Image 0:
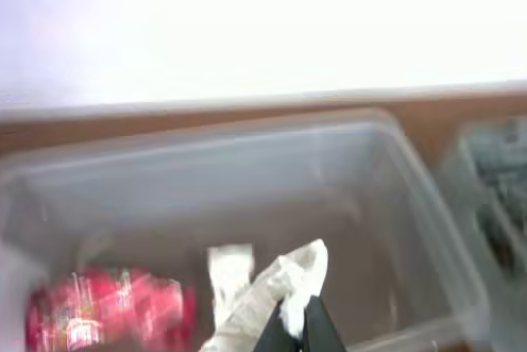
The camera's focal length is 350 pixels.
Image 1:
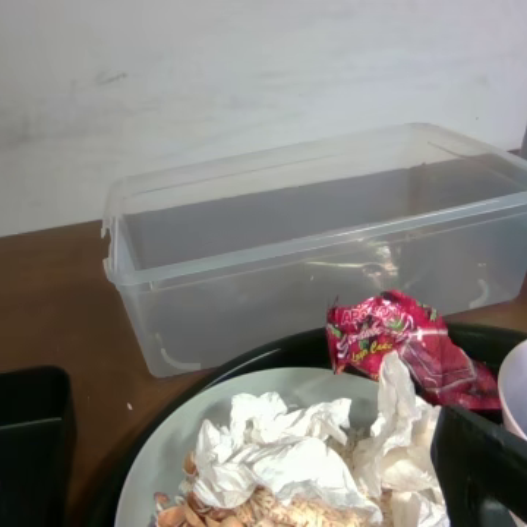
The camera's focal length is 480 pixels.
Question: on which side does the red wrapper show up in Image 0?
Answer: Left.

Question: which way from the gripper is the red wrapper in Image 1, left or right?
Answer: Right.

